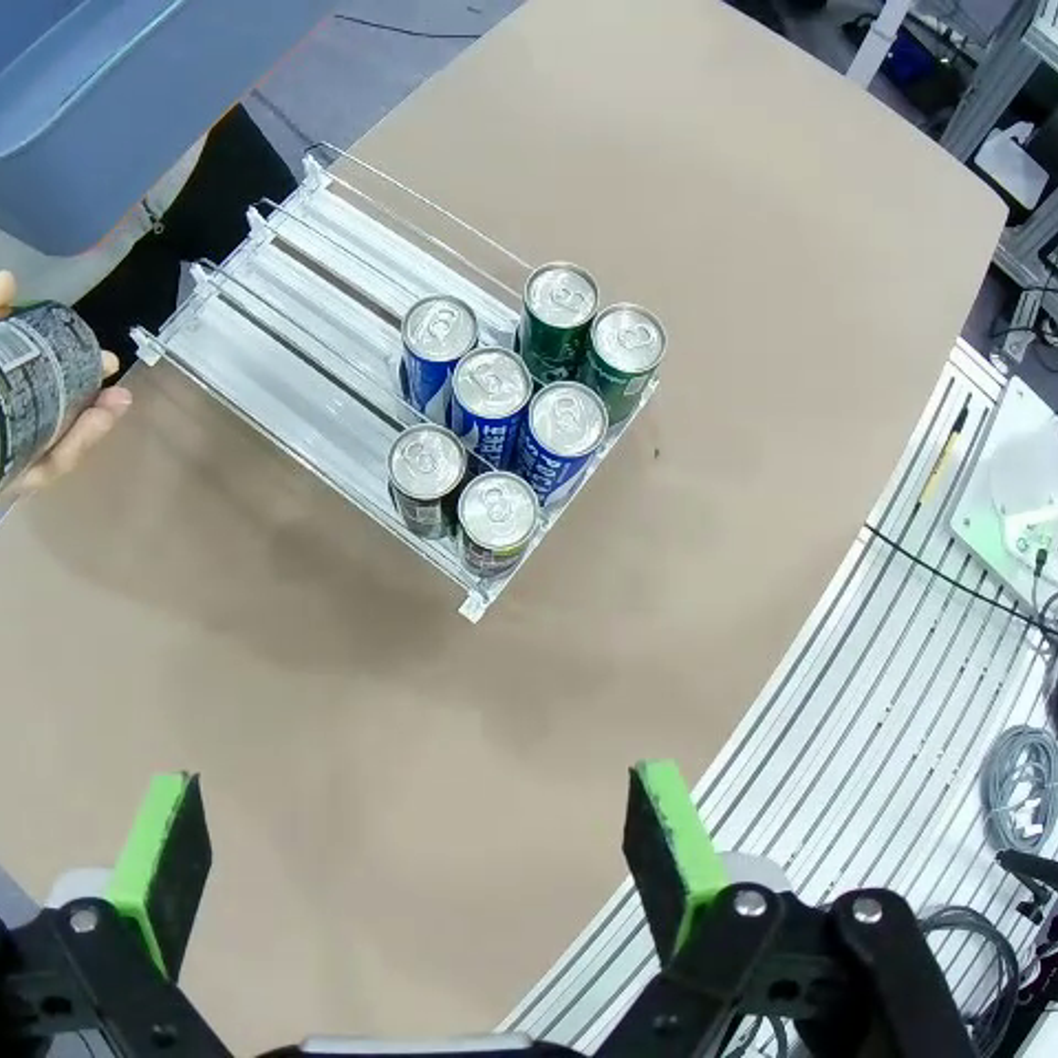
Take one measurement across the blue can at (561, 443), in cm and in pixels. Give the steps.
True span ≈ 4.5 cm
Endpoints: (528, 424), (588, 460)
Apparent span = √((588 - 528)² + (460 - 424)²) = 70 px
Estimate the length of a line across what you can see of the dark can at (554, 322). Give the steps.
True span ≈ 4.4 cm
Endpoints: (523, 318), (586, 327)
Apparent span = √((586 - 523)² + (327 - 318)²) = 64 px
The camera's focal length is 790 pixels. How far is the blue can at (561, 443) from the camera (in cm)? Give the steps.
Depth = focal length × true span / apparent span = 790 × 4.5 / 70 = 50.8 cm
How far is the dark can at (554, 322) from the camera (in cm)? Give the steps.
Depth = focal length × true span / apparent span = 790 × 4.4 / 64 = 54.3 cm
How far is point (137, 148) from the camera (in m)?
0.40
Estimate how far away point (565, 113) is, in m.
0.71
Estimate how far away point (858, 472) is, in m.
0.63
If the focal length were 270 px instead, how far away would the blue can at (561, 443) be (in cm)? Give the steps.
Depth = focal length × true span / apparent span = 270 × 4.5 / 70 = 17.4 cm
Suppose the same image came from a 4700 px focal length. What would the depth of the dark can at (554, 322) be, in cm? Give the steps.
Depth = focal length × true span / apparent span = 4700 × 4.4 / 64 = 323.1 cm
